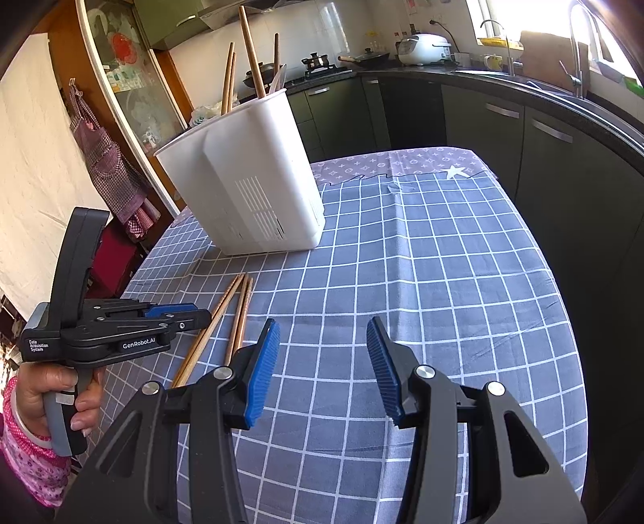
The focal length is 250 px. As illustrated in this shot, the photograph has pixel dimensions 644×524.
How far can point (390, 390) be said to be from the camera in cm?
7.6

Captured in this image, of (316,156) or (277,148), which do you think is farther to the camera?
(316,156)

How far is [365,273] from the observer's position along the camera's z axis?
0.712 ft

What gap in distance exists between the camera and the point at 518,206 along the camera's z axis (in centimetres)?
57.5

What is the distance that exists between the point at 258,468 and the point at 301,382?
75mm

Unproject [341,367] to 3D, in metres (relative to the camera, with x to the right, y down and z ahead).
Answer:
(0.015, 0.072, 0.166)

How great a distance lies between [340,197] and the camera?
0.316 m

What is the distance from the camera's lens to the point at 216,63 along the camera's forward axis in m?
1.392

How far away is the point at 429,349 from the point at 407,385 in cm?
9.6

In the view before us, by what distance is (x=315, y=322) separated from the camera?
0.652 ft

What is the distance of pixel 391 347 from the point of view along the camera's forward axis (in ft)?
0.304

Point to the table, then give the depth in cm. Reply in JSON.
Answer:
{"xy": [443, 282], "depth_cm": 18.7}

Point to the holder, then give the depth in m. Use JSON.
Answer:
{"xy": [250, 177], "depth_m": 0.202}

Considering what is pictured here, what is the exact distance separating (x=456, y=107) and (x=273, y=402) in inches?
38.41

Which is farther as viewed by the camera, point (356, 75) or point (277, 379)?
point (356, 75)

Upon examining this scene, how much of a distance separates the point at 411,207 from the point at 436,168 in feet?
0.348

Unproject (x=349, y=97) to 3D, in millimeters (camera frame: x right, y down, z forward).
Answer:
(202, -1143, 1395)

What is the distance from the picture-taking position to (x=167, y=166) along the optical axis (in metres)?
0.201

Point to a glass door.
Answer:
(135,82)

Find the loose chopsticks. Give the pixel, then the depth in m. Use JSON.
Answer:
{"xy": [241, 308], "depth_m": 0.231}

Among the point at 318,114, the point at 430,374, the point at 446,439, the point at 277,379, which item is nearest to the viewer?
the point at 446,439
